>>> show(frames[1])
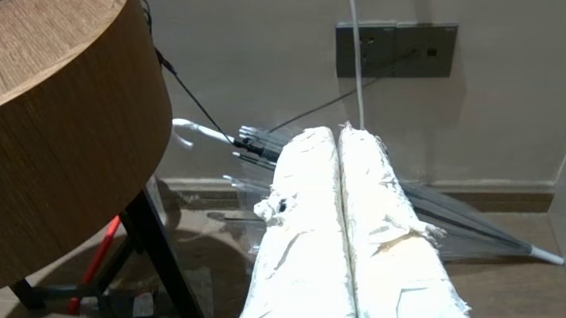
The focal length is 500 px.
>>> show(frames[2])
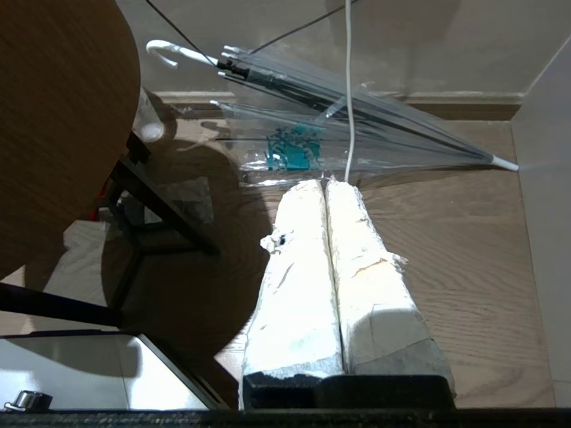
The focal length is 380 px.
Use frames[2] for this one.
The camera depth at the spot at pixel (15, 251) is 31 centimeters.
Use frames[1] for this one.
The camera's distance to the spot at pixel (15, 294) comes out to 95 centimeters.
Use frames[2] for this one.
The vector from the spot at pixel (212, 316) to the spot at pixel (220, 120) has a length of 44 centimeters.
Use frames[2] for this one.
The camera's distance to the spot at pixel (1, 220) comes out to 28 centimeters.
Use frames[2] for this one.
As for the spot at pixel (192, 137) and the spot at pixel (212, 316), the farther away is the spot at pixel (192, 137).
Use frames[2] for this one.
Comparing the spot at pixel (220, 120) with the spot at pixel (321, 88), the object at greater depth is the spot at pixel (220, 120).
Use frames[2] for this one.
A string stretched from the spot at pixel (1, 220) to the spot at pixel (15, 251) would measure 4 centimeters.
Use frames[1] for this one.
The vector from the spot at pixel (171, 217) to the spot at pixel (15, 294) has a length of 33 centimeters.
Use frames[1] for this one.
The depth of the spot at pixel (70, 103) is 39 centimeters.
